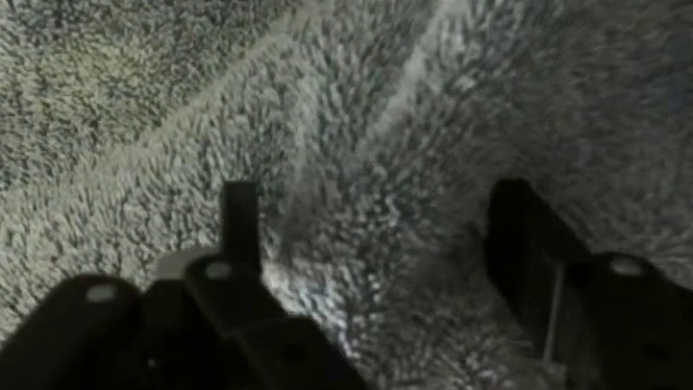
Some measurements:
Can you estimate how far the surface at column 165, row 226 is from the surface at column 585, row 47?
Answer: Around 9.4 cm, point to point.
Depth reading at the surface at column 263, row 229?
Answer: 16.3 cm.
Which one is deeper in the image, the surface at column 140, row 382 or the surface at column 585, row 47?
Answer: The surface at column 585, row 47 is the more distant one.
